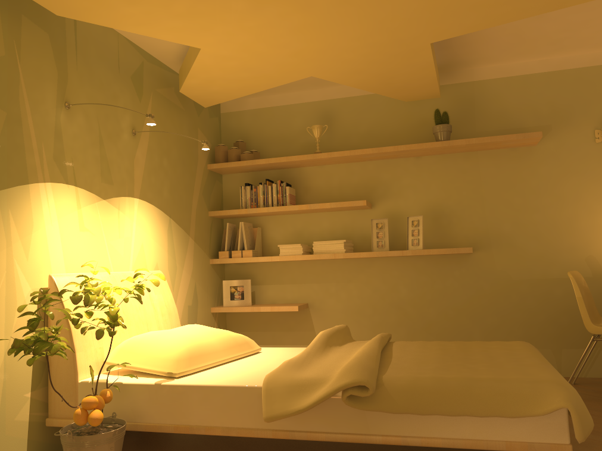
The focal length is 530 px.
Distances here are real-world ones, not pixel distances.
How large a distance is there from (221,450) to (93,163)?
1.72 m

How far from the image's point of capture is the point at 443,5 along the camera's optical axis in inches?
104

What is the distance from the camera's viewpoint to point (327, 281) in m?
4.42

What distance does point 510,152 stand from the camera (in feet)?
13.4

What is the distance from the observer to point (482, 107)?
164 inches

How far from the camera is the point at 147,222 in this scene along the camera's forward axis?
139 inches

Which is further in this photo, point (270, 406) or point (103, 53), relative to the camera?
point (103, 53)

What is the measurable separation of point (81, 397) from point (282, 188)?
7.69ft

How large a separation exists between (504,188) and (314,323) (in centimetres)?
186

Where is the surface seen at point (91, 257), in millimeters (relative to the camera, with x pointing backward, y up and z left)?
(-2956, -179, 1171)

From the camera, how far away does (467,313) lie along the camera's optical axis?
4.10 meters

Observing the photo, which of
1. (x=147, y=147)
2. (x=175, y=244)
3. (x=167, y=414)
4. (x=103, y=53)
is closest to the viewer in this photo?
(x=167, y=414)

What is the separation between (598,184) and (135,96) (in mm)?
3356

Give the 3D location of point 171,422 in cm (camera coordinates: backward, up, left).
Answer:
(-233, -87, 57)

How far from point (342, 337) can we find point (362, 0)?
183 centimetres

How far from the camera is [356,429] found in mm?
2109

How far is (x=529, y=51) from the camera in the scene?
3897 millimetres

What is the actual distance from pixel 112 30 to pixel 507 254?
3194 millimetres

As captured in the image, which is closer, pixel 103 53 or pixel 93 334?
pixel 93 334

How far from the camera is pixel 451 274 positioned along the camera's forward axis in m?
4.15

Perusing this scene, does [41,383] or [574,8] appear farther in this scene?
[574,8]

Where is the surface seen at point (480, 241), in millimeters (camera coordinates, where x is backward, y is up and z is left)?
(-4104, -127, -1392)

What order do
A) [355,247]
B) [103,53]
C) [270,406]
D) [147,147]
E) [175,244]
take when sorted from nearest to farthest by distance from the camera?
1. [270,406]
2. [103,53]
3. [147,147]
4. [175,244]
5. [355,247]
